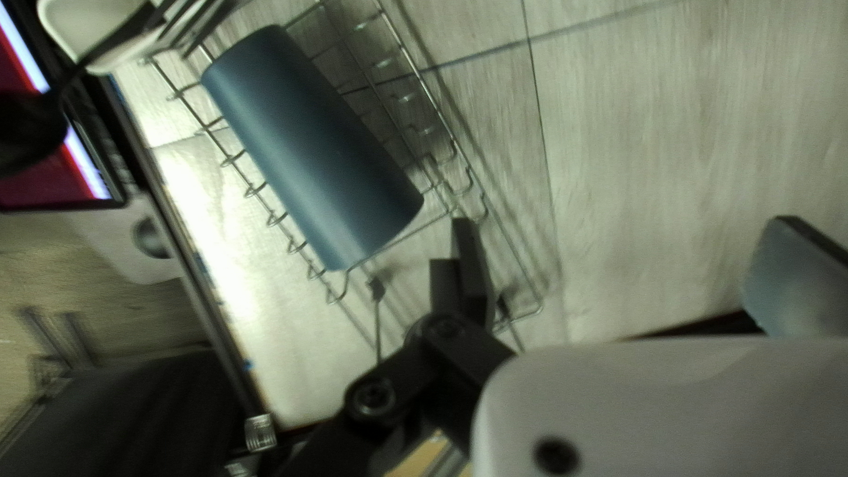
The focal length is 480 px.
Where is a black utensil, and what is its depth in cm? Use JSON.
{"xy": [30, 133], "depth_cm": 22.4}
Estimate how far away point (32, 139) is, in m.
0.223
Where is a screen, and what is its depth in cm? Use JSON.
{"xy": [36, 181], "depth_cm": 40.9}
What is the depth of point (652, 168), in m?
0.421
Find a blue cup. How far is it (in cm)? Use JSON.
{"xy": [309, 150], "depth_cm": 29.6}
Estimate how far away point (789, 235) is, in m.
0.137
